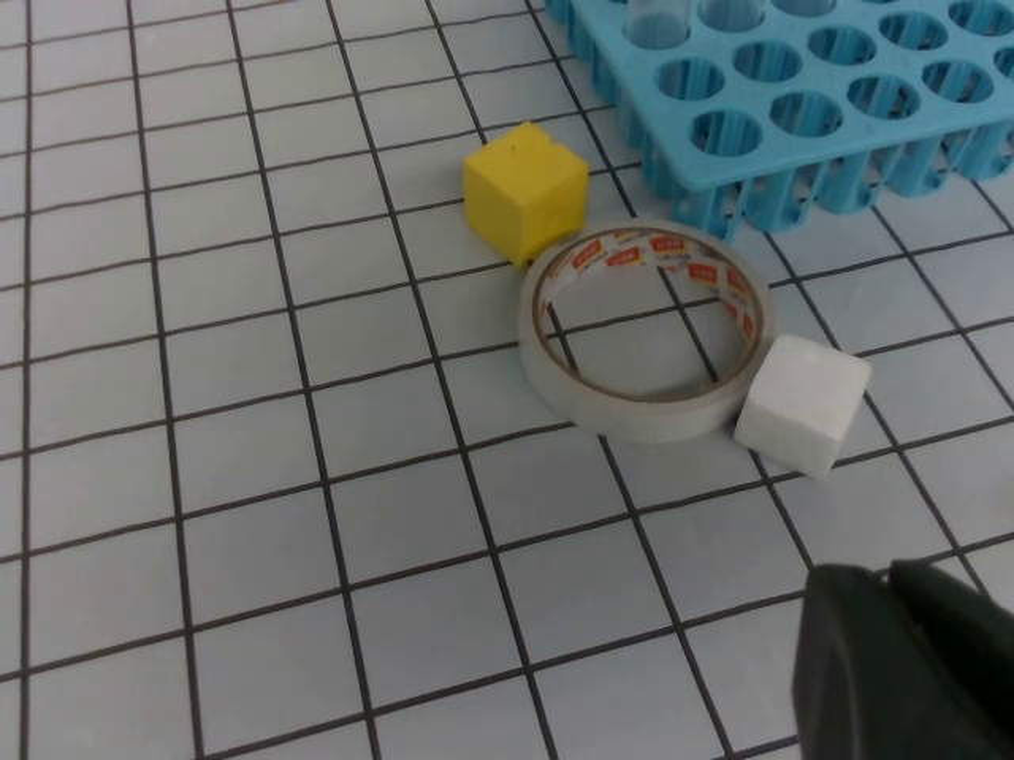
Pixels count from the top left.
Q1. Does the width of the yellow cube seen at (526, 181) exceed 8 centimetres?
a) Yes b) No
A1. b)

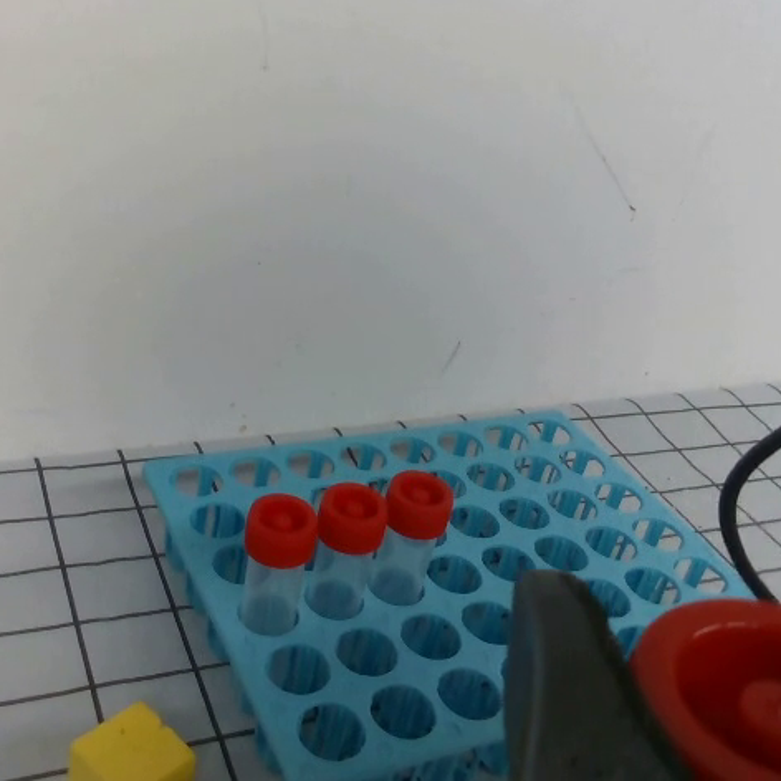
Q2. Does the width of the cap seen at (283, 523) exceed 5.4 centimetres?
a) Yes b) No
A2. b)

